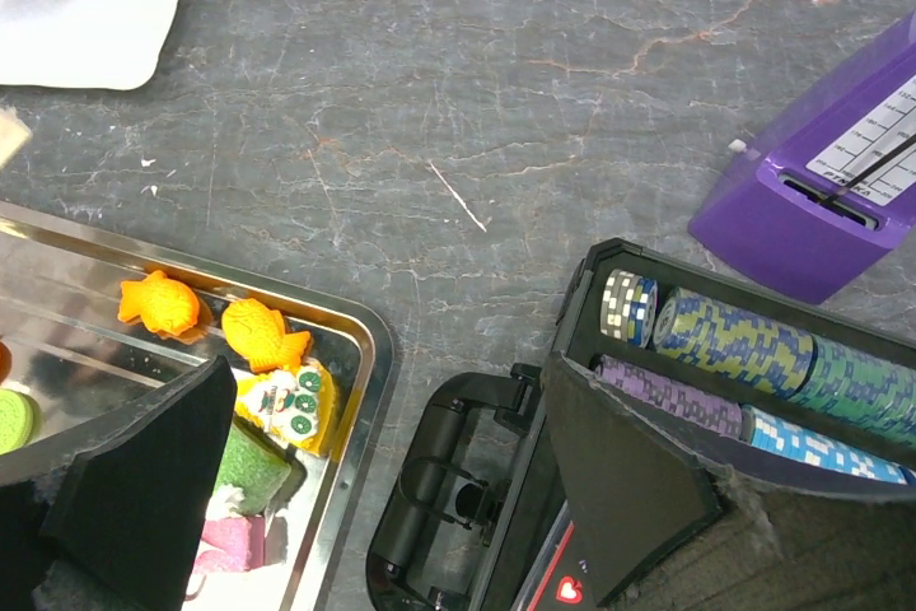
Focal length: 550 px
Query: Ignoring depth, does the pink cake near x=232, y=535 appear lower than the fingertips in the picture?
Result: Yes.
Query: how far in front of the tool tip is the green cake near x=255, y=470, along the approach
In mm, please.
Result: Roughly 35 mm ahead of the tips.
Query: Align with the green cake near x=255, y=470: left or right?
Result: That's left.
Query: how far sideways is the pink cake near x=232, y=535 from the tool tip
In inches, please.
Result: 3.2 in left to line up with the pink cake near x=232, y=535.
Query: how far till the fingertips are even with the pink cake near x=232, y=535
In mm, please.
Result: 7 mm in the pointing direction.
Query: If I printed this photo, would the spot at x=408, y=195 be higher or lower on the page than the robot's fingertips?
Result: The spot at x=408, y=195 is higher in the photo.
